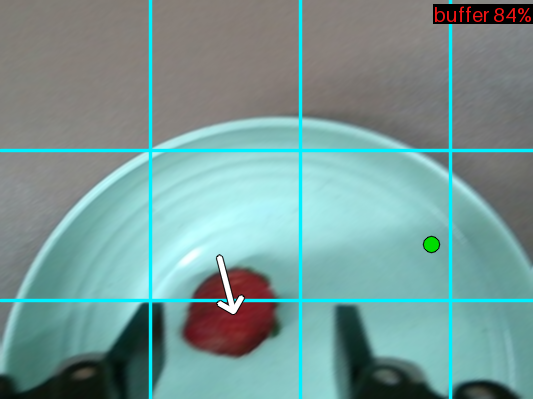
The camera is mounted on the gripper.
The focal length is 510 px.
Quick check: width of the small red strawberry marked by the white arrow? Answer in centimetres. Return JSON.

{"answer_cm": 3.1}

